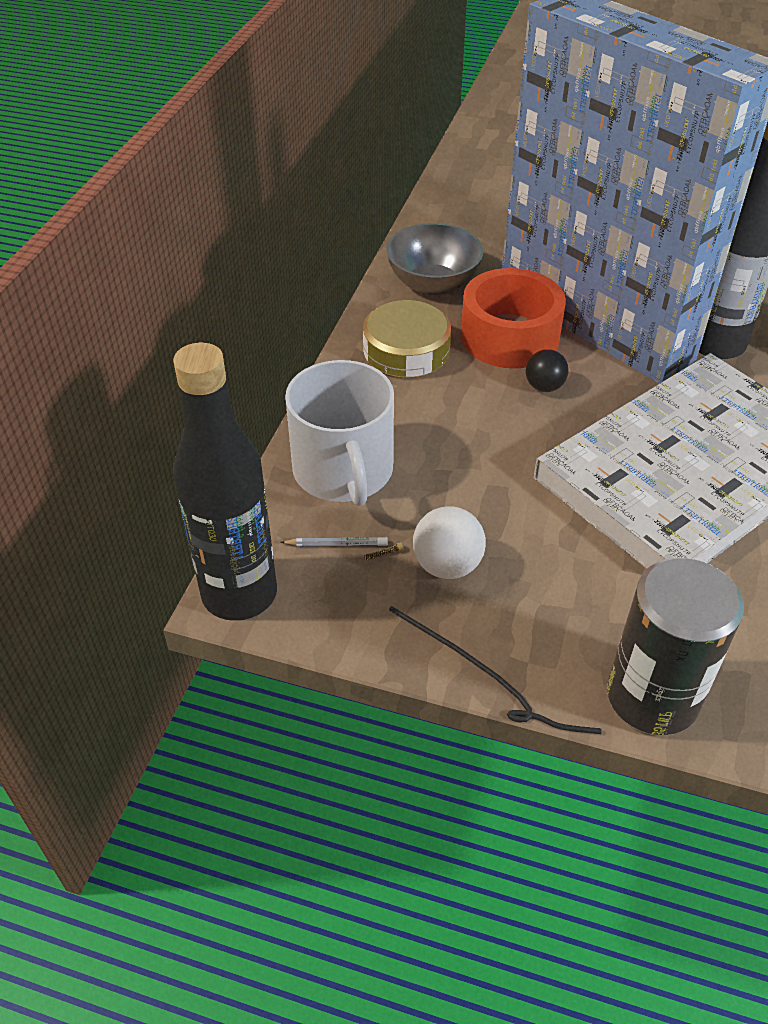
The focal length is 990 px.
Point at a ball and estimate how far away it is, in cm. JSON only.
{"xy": [547, 370], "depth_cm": 90.5}
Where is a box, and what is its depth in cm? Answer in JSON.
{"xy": [631, 173], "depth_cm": 84.2}
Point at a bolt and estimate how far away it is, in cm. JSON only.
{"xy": [385, 551], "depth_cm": 79.4}
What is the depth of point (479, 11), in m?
3.275
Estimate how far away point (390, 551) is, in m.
0.796
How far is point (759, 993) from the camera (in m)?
1.221
